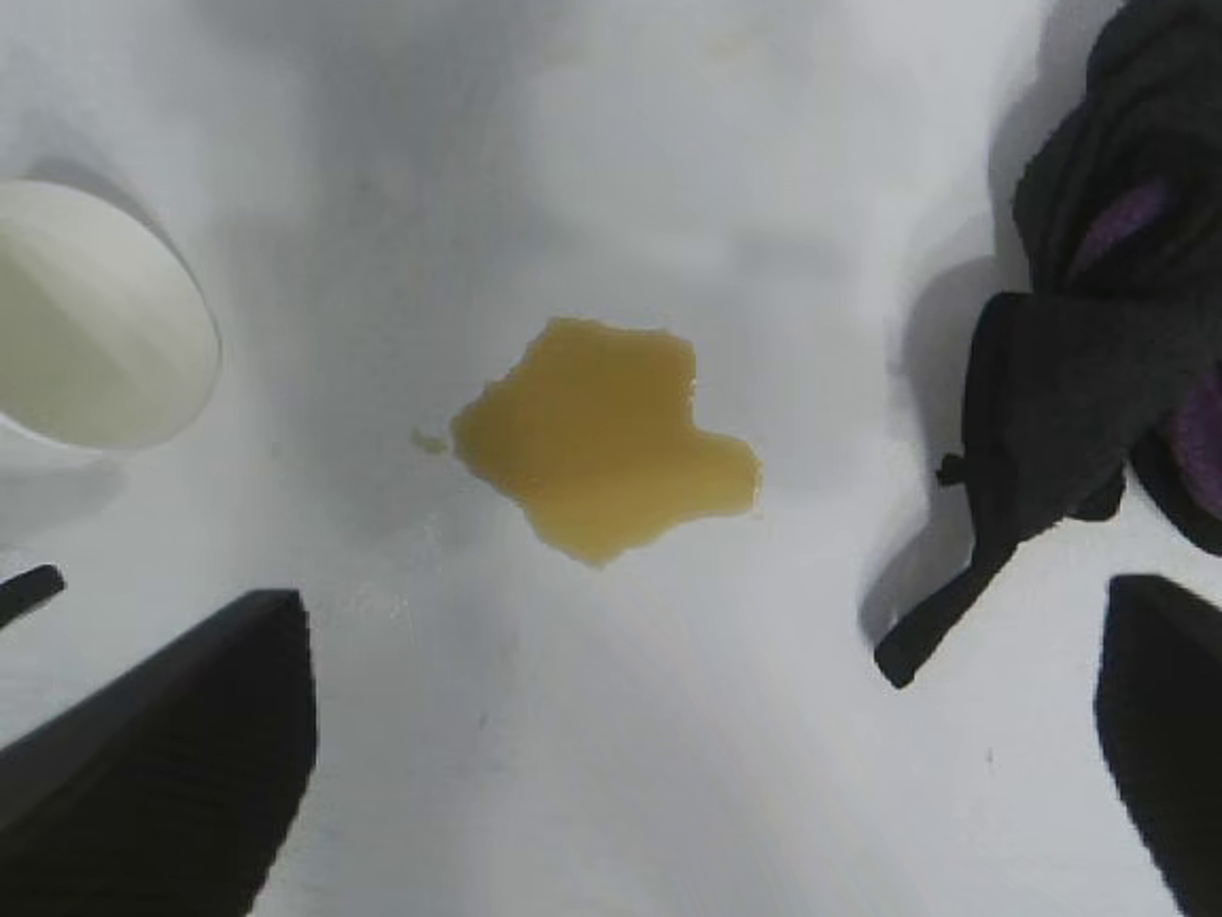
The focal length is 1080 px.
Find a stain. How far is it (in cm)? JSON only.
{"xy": [605, 436], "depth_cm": 27.0}
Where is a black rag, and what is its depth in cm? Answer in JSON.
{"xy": [1157, 344], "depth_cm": 19.6}
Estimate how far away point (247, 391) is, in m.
0.298
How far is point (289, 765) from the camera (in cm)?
11.5
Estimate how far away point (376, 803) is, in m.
0.299
